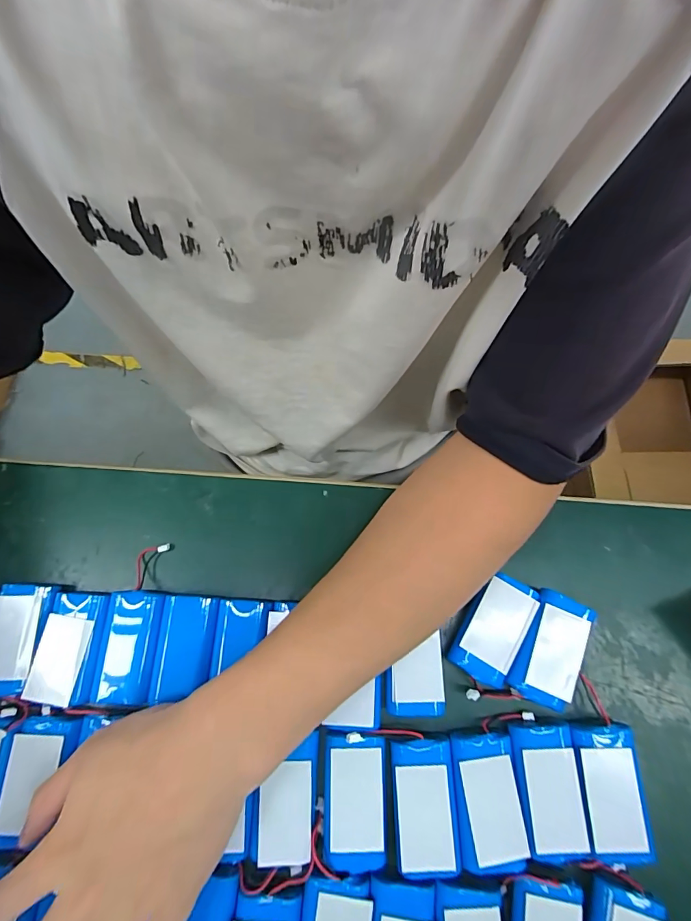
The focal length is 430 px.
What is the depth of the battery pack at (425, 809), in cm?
25.0
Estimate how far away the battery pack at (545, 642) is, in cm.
27.5
